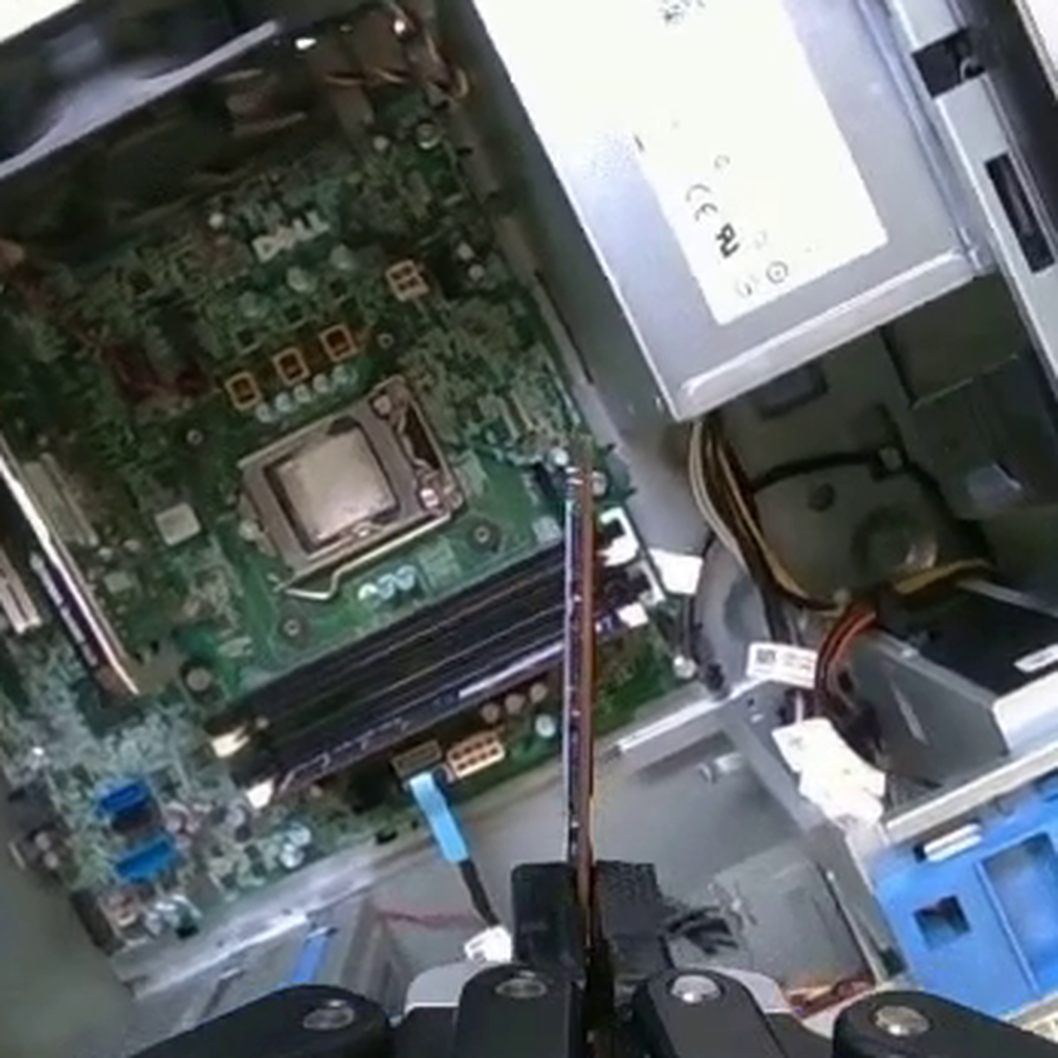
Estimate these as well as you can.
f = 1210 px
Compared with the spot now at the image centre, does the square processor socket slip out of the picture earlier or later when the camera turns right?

earlier

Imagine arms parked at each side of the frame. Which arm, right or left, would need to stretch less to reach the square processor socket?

left

